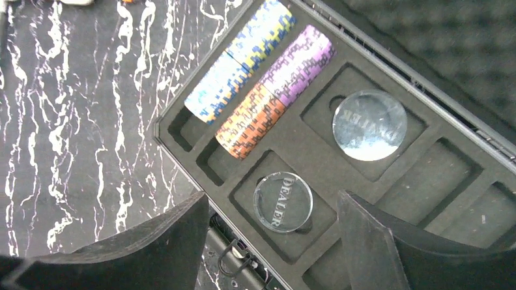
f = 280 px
For the fingertips to be even with the moulded tray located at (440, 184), the arm must advance 0.058m.
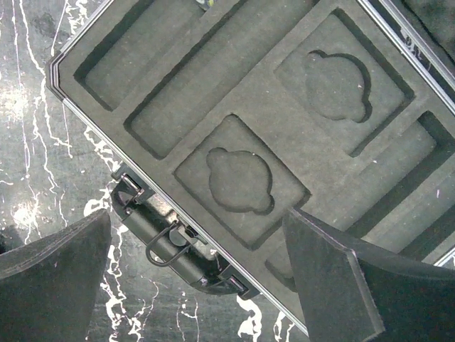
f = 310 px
For the fingertips to be even with the moulded tray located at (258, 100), the arm must advance 0.107m.
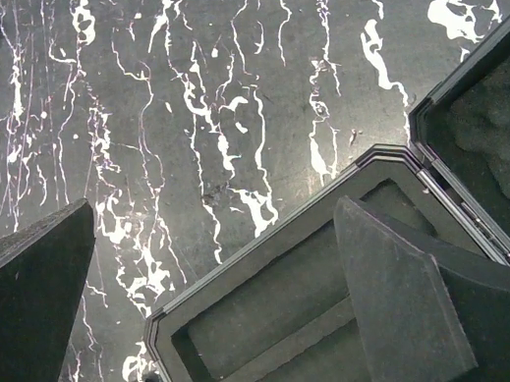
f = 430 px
For the fingertips to be even with the case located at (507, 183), the arm must advance 0.040m.
